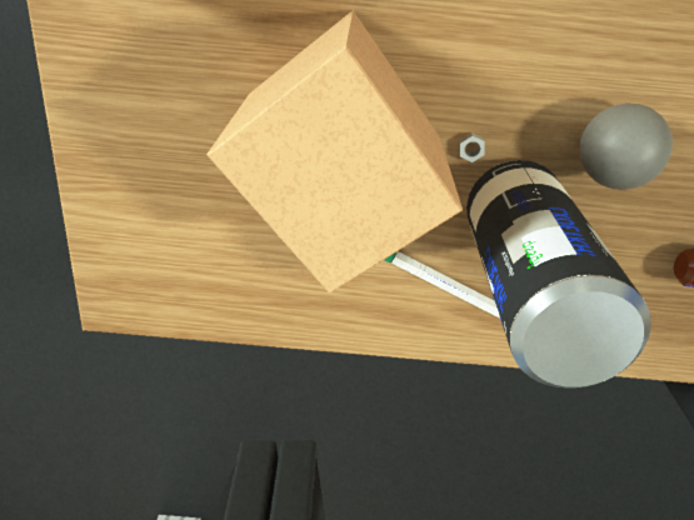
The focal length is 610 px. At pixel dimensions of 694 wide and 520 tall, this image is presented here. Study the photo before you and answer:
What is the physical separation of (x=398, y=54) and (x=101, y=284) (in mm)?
229

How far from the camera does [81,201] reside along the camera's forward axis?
14.11 inches

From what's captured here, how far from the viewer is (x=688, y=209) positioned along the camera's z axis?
34.8cm

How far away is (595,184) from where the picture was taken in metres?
0.343

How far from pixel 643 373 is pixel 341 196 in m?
0.276

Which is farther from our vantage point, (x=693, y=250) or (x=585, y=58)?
(x=693, y=250)

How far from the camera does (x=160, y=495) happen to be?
1.483 metres

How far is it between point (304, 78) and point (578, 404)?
1248mm

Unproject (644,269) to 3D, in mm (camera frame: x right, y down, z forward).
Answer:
(179, 6, 367)

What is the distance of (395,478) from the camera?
1.426m

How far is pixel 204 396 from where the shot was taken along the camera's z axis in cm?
132.4

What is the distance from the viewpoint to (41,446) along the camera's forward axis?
55.73 inches

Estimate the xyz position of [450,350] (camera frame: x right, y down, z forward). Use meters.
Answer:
(0.069, 0.060, 0.401)

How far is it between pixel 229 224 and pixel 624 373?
276 millimetres

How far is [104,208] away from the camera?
360mm

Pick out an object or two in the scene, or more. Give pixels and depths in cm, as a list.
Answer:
- pencil [443,281]: 36.7 cm
- nut [474,154]: 33.3 cm
- ball [625,146]: 29.0 cm
- can [554,279]: 22.7 cm
- box [339,156]: 23.6 cm
